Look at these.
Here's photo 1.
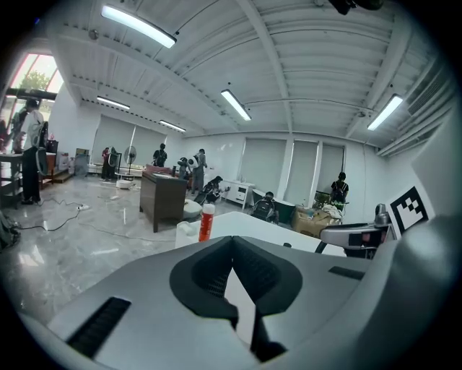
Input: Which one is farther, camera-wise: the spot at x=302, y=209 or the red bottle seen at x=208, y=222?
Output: The spot at x=302, y=209.
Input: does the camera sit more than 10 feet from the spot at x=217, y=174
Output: Yep.
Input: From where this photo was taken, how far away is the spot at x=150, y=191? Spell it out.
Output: Five feet.
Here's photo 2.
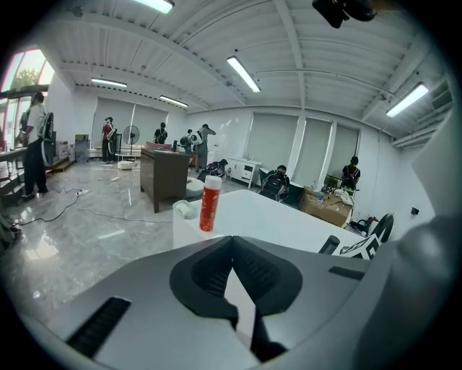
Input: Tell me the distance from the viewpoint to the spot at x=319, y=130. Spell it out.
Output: Ten feet.
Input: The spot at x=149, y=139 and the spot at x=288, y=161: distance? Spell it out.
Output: Twenty-two feet.
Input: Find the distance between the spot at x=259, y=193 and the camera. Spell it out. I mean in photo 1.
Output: Twelve feet.
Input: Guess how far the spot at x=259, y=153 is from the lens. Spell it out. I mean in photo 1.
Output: Fifteen feet.
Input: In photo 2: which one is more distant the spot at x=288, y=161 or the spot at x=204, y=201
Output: The spot at x=288, y=161.
